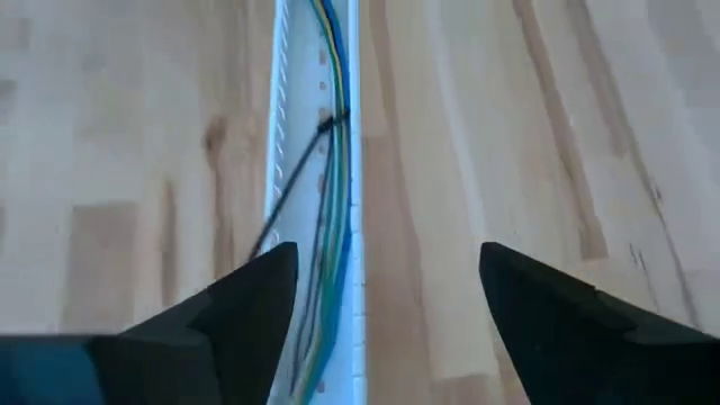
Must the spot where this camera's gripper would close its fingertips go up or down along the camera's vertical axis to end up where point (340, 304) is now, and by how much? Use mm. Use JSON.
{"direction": "down", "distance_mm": 44}

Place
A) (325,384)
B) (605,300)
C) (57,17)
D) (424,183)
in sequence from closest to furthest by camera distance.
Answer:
1. (605,300)
2. (325,384)
3. (424,183)
4. (57,17)

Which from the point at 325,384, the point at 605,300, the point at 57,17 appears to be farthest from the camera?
the point at 57,17

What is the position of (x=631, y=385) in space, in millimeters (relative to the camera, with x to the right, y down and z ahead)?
(41, 28, 55)

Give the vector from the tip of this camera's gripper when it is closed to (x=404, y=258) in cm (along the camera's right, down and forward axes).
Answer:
(1.9, 1.7, 12.6)

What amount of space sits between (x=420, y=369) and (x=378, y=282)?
0.185 ft

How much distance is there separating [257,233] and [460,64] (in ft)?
0.633

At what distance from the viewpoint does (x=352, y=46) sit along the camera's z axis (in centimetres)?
27.7

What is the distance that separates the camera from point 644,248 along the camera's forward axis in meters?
0.238

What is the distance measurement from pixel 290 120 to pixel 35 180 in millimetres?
178

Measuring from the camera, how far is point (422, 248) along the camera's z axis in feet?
0.778

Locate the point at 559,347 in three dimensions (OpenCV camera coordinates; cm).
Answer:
(4.0, 2.8, 7.1)

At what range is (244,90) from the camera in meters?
0.266

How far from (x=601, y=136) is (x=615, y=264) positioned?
9.1cm

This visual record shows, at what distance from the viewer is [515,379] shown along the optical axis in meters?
0.216

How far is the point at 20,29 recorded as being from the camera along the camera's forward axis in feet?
0.908

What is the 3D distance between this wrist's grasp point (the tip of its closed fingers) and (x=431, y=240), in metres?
0.135

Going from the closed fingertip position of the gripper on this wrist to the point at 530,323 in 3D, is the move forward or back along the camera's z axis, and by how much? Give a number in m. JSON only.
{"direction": "back", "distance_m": 0.028}

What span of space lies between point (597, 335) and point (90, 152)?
0.303m

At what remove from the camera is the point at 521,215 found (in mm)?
243

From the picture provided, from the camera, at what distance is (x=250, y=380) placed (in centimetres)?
7.2

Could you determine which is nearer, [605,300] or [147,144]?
[605,300]

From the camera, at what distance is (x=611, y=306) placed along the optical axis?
66mm

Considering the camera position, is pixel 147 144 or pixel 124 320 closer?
pixel 124 320

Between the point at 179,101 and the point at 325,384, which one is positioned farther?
the point at 179,101

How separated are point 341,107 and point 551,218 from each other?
0.537 feet

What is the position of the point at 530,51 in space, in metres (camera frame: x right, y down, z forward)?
(0.132, -0.117, 0.278)
